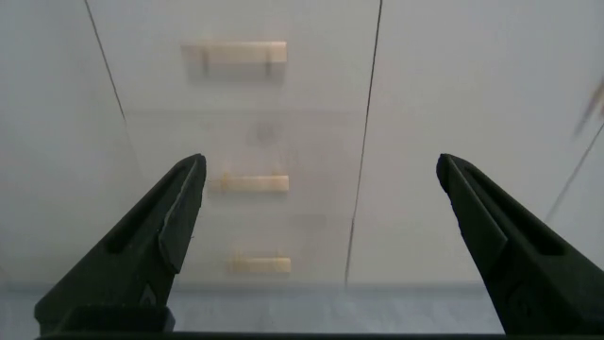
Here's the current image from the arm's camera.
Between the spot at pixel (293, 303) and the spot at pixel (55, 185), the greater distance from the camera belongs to the spot at pixel (293, 303).
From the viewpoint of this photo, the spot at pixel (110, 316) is 6.3 cm away.
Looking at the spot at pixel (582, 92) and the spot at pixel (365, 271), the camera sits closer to the spot at pixel (582, 92).
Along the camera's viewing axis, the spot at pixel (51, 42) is 44.4 cm out.
